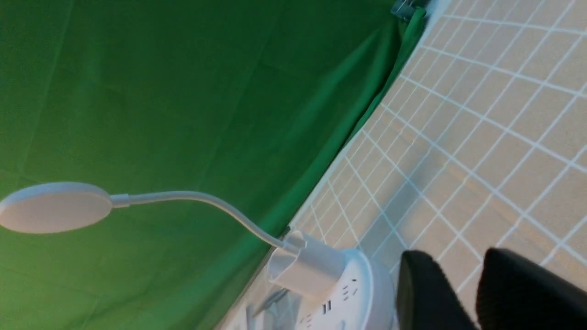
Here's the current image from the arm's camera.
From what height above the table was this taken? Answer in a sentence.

It's 26.7 cm up.

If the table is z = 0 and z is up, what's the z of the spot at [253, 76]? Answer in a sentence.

It's 17.4 cm up.

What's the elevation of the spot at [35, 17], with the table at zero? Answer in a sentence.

Its height is 45.3 cm.

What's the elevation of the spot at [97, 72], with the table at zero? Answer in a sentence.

It's 35.8 cm up.

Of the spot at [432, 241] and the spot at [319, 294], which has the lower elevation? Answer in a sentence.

It's the spot at [432, 241].

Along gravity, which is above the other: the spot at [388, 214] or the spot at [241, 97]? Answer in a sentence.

It's the spot at [241, 97].

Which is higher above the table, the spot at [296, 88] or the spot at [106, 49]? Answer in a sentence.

The spot at [106, 49] is higher.

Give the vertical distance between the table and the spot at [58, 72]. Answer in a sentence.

It's 40.2 cm up.

